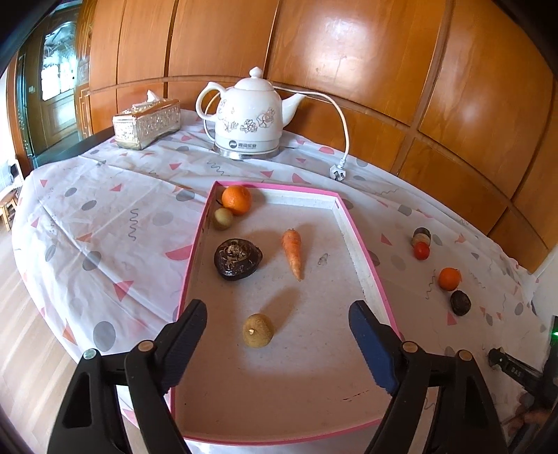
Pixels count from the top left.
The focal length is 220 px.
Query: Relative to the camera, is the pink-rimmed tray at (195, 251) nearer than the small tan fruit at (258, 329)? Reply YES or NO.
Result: NO
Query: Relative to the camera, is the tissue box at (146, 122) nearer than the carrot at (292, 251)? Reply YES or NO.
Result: NO
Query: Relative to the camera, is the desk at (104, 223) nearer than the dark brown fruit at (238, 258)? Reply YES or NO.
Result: NO
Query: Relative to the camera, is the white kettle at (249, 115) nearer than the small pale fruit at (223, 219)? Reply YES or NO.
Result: NO
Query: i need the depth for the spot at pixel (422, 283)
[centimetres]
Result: 26.1
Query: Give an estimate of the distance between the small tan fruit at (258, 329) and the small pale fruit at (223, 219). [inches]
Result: 5.6
